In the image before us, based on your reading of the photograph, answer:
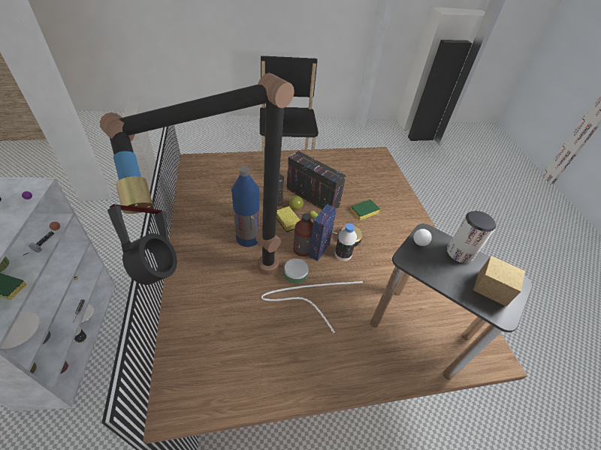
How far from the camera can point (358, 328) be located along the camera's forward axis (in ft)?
3.335

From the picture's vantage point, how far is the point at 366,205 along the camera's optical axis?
136.9 cm

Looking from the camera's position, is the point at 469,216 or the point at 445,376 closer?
the point at 469,216

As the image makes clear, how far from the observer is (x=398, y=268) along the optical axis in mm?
817

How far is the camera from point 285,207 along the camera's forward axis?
1323 millimetres

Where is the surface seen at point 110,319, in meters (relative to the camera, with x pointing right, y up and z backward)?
(-1.049, -0.522, -1.863)

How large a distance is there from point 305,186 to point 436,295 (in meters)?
0.632

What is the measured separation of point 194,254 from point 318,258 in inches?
16.83

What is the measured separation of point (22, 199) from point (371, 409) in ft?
5.842

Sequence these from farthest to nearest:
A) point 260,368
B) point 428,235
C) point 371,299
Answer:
point 371,299 → point 260,368 → point 428,235

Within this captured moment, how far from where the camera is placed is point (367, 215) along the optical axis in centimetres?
134.9

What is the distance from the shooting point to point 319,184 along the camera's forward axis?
1.302 metres

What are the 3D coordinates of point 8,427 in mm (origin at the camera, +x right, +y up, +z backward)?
(-1282, -892, -1479)

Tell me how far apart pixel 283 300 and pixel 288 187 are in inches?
21.47

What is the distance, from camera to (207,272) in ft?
3.671

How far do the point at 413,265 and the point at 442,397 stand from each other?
126.1cm

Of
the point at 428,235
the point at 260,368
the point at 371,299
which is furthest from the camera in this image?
the point at 371,299

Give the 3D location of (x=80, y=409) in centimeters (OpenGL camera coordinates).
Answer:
(-100.9, -85.1, -154.7)

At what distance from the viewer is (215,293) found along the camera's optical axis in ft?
3.497

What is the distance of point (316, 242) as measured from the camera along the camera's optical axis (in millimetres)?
1124

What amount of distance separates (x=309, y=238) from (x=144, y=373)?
60.7cm

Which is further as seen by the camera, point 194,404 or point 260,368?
point 260,368
